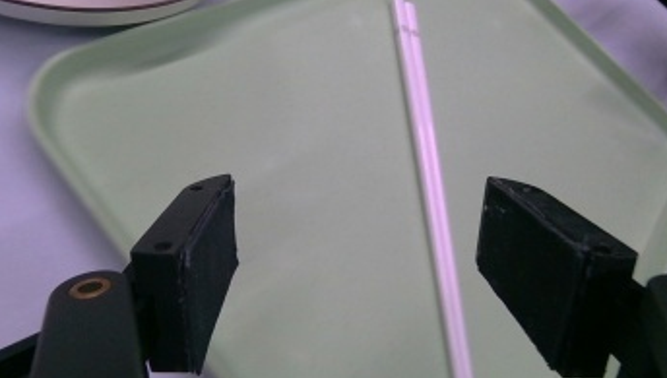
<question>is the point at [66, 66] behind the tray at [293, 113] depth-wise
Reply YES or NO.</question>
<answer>NO</answer>
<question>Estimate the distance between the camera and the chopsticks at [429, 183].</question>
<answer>approx. 8.9 in</answer>
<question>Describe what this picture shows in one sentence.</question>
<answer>Two black gripper jaws are open above a pale green tray on a purple surface, with a long, thin pink stick-like item lying on the tray and part of a dish at the top left.</answer>
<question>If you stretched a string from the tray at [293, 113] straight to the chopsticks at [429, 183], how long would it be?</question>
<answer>approx. 3.1 in</answer>
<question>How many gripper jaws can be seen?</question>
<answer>Two gripper jaws can be seen.</answer>
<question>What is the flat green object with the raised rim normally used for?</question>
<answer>Carrying food or dishes</answer>
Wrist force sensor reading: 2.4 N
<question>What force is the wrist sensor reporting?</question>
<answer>The wrist sensor is reporting 2.4 N.</answer>
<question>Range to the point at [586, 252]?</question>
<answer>approx. 2.8 in</answer>
